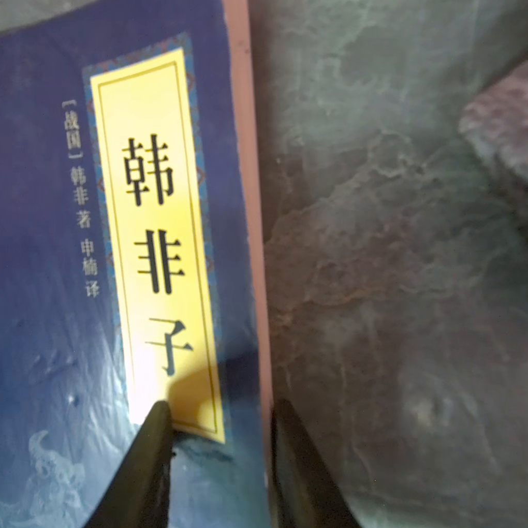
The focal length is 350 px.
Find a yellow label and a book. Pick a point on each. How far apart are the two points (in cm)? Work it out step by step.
Yellow label: pixel (139, 94), depth ≈ 8.9 cm
Book: pixel (63, 159), depth ≈ 10.1 cm
Difference in the image plane ≈ 2.8 cm
Depth difference = 10.1 − 8.9 = 1.2 cm
Distance = √(difference in the image plane² + depth difference²) = √(2.8² + 1.2²) = 3.0 cm
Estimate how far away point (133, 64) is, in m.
0.09
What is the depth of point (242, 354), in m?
0.09
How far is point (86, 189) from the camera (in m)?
0.10
